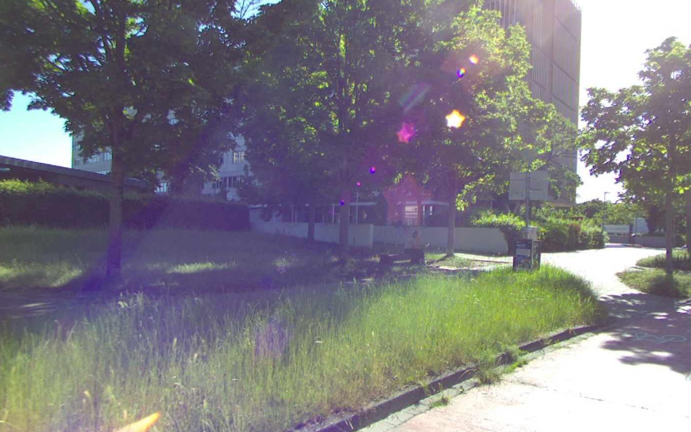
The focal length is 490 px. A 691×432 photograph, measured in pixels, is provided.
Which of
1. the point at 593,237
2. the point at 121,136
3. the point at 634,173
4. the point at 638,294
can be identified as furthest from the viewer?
the point at 593,237

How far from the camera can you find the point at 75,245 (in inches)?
630

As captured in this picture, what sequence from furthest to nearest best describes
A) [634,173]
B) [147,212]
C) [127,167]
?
[147,212] > [634,173] > [127,167]

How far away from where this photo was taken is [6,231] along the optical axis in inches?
723

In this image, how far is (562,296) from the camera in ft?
27.6

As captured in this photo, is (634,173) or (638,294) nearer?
(638,294)

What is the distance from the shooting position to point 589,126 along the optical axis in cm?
1764

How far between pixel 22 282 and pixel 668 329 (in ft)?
36.5

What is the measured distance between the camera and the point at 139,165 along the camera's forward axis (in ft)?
34.4

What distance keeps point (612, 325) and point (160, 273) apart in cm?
872

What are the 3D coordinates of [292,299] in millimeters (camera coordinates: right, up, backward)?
(-642, -964, -5834)

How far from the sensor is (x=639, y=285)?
46.0ft

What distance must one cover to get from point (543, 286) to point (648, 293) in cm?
540

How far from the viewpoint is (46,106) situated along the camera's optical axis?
8757 mm

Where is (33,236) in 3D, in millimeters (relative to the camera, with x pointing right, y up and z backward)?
(-11539, -701, -17374)

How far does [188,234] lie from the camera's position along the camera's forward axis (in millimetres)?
23558

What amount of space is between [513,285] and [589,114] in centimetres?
1056

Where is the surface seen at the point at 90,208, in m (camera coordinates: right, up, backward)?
(-12.58, 0.35, -23.39)

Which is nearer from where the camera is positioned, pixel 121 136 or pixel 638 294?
pixel 121 136

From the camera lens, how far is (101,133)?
10.2 m

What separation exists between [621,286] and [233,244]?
13.4 m

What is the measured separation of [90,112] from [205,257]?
6608 mm

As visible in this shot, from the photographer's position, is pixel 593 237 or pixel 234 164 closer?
pixel 593 237
